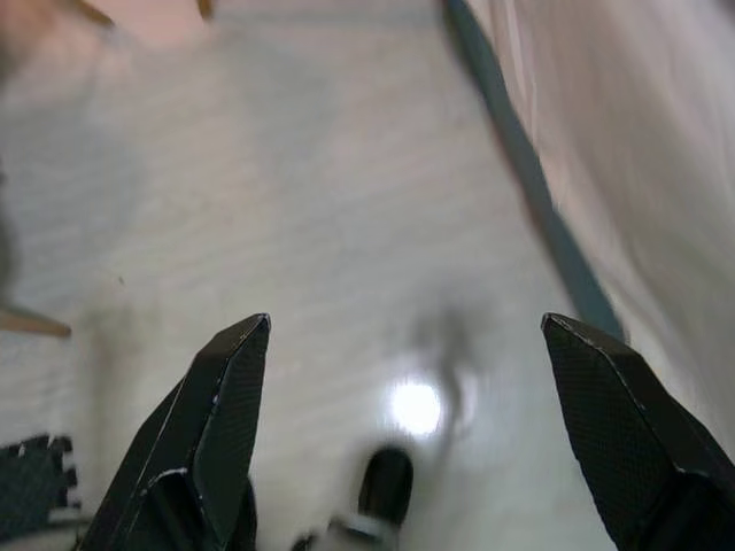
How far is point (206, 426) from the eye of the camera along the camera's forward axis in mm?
71

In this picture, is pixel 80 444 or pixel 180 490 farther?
pixel 80 444

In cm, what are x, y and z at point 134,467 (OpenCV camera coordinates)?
(-3.3, 2.8, 6.5)

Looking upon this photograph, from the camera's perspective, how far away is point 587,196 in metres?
0.440

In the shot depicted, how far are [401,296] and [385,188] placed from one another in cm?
19.3

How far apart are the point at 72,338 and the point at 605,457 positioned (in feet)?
3.093

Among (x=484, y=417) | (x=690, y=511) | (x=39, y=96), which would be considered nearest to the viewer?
(x=690, y=511)

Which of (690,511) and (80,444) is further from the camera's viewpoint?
(80,444)

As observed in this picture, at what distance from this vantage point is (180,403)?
0.243 ft

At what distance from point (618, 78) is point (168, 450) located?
39.2cm

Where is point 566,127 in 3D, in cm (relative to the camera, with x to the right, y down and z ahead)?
(18.7, -13.5, 43.8)

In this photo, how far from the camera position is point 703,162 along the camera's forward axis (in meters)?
0.298

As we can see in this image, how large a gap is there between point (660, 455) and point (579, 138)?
16.35 inches

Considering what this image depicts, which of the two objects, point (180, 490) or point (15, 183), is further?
point (15, 183)

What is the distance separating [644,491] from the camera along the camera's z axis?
0.072m

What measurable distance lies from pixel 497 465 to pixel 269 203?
554 millimetres

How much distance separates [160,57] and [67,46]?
0.695 feet

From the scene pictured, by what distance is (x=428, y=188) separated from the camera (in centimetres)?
77.1

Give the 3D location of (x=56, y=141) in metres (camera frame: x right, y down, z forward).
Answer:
(-0.608, -0.251, 0.900)

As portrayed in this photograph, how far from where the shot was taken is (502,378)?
674 millimetres

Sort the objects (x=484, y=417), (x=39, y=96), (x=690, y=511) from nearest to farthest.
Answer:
(x=690, y=511), (x=484, y=417), (x=39, y=96)

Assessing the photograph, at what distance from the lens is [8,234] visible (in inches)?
34.87

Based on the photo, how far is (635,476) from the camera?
0.074 metres
